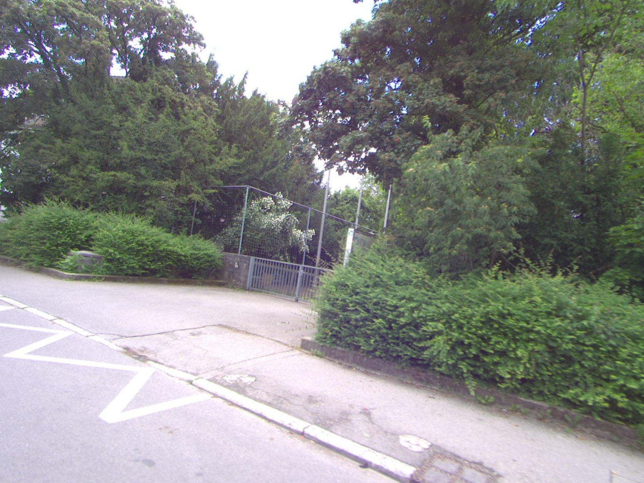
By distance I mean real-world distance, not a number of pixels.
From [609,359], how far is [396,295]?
238cm

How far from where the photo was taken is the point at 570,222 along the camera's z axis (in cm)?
652

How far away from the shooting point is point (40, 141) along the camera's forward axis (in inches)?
496

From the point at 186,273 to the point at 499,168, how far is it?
1030 cm

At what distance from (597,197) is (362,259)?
13.2 feet

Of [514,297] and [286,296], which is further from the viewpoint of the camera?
[286,296]

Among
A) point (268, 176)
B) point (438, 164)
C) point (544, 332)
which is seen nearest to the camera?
point (544, 332)

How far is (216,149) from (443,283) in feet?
46.1

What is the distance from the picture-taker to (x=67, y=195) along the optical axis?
12.3 m

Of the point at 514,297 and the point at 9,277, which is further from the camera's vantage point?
the point at 9,277

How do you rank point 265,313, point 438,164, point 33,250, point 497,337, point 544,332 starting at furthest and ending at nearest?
1. point 33,250
2. point 265,313
3. point 438,164
4. point 497,337
5. point 544,332

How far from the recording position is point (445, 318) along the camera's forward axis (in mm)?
4902

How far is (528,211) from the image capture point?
5.95 metres

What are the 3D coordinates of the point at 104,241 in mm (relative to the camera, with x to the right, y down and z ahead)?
(-5852, 10, 10776)

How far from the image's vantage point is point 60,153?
12220 mm

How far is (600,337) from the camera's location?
161 inches

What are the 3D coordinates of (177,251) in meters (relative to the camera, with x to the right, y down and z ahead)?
(-4.29, 0.30, 11.90)

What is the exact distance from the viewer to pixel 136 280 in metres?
11.1

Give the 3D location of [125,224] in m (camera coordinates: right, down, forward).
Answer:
(-5.64, -0.46, 11.51)

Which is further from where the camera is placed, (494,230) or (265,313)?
(265,313)

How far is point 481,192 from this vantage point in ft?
20.8

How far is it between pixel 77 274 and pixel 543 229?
1051 centimetres

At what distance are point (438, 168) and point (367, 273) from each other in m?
1.72
